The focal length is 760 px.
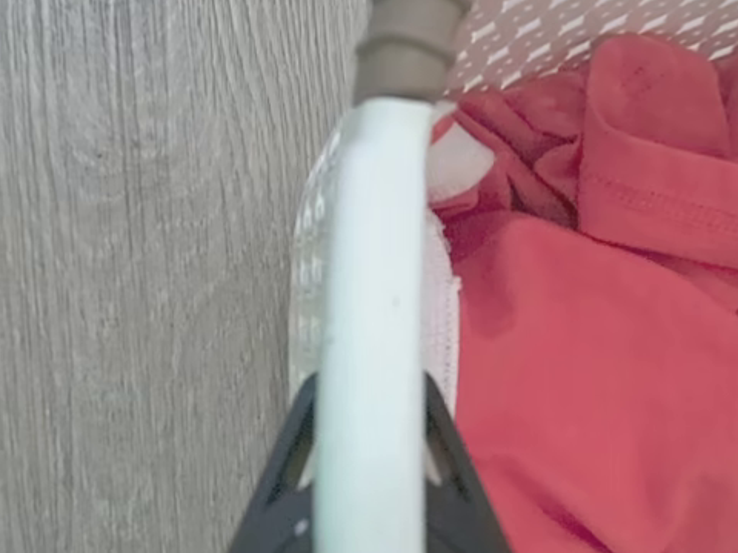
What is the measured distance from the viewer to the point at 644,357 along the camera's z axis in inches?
7.57

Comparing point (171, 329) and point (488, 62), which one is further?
point (171, 329)

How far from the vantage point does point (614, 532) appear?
0.613 feet

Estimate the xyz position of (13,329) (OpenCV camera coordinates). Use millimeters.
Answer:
(-111, 16, 234)

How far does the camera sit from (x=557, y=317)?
189mm

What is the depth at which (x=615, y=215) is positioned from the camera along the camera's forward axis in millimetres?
194

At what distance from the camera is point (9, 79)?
0.238 meters

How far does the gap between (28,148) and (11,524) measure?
0.118m

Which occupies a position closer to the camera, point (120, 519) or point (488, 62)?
point (488, 62)

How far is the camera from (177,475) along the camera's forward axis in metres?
0.245

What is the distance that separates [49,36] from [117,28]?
0.069 ft

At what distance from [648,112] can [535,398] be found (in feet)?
0.262

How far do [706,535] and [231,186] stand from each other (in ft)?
0.586

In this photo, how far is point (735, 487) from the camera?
192 millimetres

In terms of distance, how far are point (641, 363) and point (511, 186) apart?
2.32 inches

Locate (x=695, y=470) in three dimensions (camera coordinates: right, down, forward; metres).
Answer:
(0.085, 0.051, 0.191)

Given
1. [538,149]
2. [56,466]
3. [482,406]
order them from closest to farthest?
[482,406]
[538,149]
[56,466]

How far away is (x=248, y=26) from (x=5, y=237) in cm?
10.5

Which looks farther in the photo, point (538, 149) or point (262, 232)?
point (262, 232)

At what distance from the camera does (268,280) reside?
25.6 centimetres

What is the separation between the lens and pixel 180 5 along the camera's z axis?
25.3cm

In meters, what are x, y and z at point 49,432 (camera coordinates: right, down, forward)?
(-0.100, 0.049, 0.236)

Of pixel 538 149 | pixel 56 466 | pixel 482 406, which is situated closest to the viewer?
pixel 482 406
